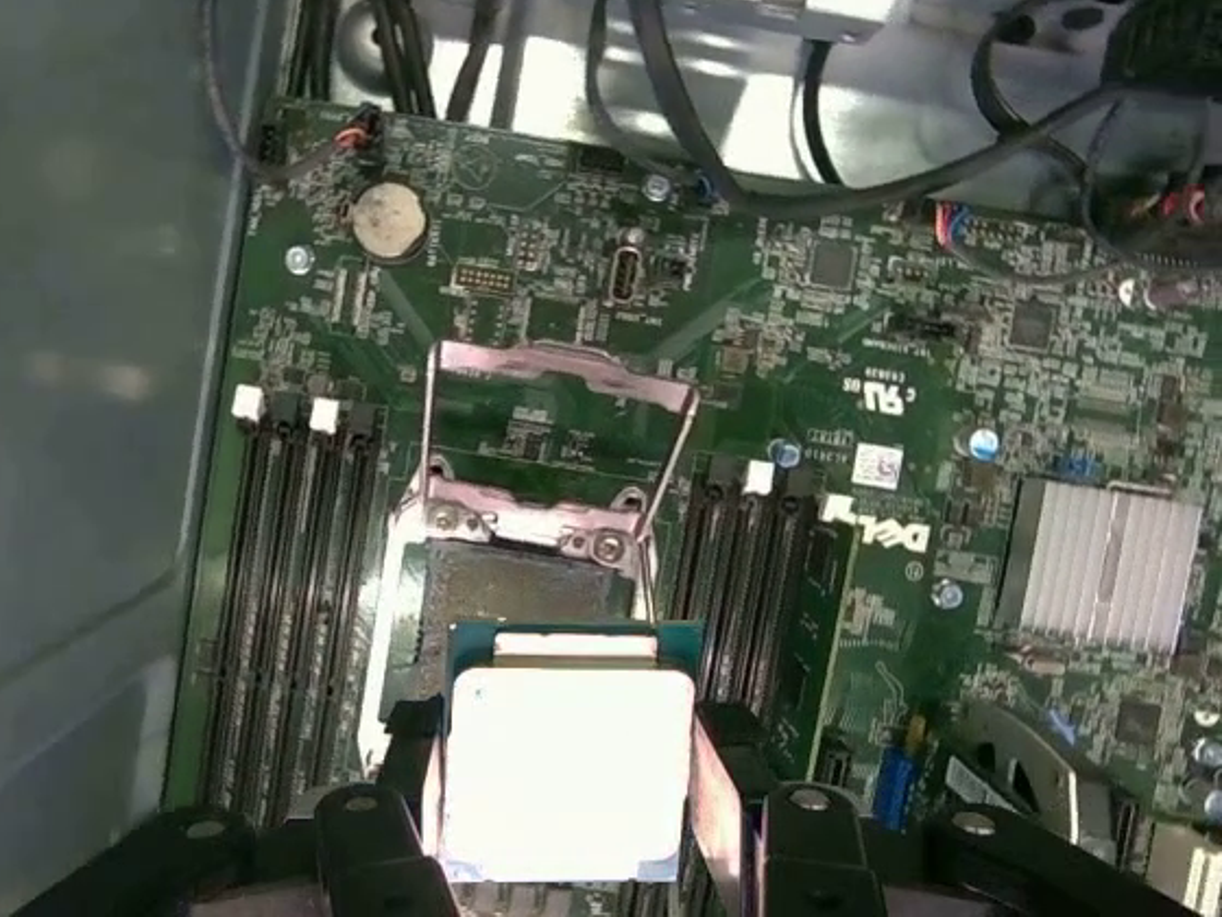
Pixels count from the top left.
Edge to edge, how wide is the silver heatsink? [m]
0.045 m

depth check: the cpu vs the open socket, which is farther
The open socket

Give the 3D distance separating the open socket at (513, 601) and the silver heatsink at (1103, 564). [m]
0.162 m

